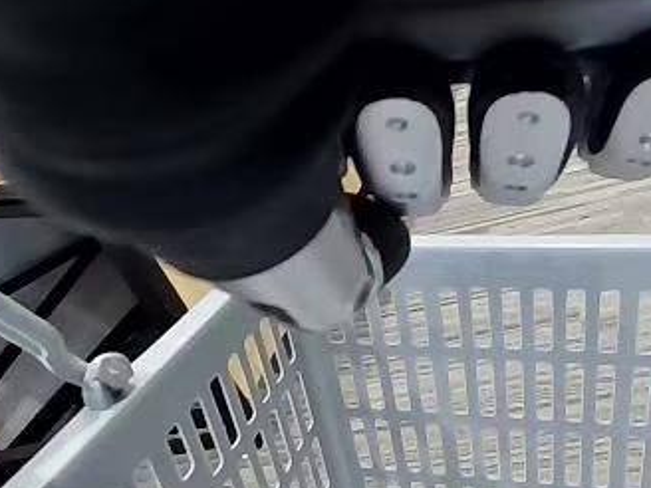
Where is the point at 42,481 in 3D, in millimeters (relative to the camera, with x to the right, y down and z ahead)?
(-74, 63, 173)

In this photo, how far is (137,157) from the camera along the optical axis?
65 millimetres

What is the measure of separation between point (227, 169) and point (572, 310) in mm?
239

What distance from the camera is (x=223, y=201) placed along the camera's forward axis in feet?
0.232

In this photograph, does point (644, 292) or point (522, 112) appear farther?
point (644, 292)

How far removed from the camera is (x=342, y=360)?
32.5 centimetres

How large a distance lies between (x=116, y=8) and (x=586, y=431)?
0.307 meters

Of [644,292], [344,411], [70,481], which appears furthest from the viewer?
[344,411]

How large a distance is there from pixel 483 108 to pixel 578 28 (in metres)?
0.015

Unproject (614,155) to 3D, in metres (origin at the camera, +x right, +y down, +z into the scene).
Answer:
(0.041, -0.013, 0.080)

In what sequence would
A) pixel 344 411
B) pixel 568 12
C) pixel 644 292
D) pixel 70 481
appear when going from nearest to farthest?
pixel 568 12 < pixel 70 481 < pixel 644 292 < pixel 344 411

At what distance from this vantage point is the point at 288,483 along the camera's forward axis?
30.5cm

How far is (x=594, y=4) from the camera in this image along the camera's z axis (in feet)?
0.214

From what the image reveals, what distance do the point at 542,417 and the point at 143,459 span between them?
0.636 feet

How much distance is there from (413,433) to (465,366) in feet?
0.187

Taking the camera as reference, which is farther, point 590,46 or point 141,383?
point 141,383

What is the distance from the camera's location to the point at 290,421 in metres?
0.310

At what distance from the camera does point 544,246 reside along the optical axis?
25.8cm

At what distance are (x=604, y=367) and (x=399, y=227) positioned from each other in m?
0.218

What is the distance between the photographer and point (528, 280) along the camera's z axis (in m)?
0.267

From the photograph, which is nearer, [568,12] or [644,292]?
[568,12]

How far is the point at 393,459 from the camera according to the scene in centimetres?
34.5

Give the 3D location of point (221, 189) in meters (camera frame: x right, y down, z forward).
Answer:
(-0.012, -0.006, 0.070)
